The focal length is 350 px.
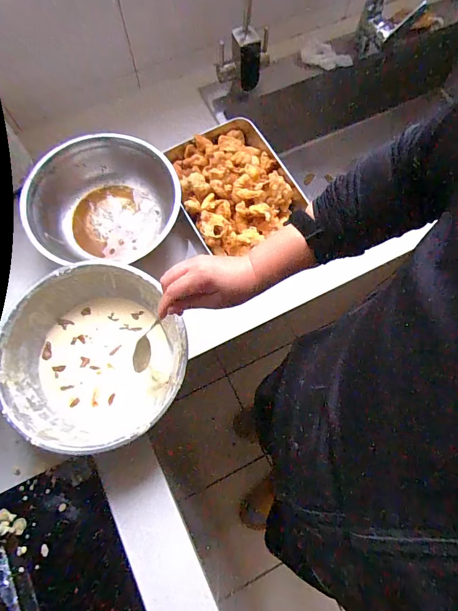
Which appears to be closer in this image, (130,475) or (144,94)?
(130,475)

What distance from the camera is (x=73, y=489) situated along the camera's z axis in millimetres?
501

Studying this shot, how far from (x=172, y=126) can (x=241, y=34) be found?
0.856ft

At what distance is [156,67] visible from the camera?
27.24 inches

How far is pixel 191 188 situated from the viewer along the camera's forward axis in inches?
22.92

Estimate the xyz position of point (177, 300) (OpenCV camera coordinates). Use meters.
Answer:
(-0.059, -0.006, 0.408)

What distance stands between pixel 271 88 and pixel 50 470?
2.633ft

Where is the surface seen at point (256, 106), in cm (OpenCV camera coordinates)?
(6.0, -43.4, 77.4)

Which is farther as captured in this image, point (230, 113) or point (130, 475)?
point (230, 113)

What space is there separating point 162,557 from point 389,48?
3.254 ft

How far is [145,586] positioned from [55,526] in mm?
145

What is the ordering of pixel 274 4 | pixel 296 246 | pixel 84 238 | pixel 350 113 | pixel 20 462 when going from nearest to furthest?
pixel 296 246 → pixel 20 462 → pixel 84 238 → pixel 274 4 → pixel 350 113

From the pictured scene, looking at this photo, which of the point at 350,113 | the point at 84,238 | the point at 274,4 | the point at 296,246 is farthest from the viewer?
the point at 350,113

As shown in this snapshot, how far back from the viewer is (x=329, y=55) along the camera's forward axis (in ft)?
2.38

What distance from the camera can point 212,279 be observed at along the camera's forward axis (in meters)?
0.40

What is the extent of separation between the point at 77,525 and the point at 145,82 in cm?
78.3

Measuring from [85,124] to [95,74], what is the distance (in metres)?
0.12

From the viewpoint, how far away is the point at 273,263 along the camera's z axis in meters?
0.42

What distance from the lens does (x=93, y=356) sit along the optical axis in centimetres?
54.0

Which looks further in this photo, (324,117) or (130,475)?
(324,117)

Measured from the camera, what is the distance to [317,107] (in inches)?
32.08

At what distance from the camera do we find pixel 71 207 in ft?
1.97

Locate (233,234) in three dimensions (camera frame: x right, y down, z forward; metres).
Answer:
(0.007, -0.117, 0.588)
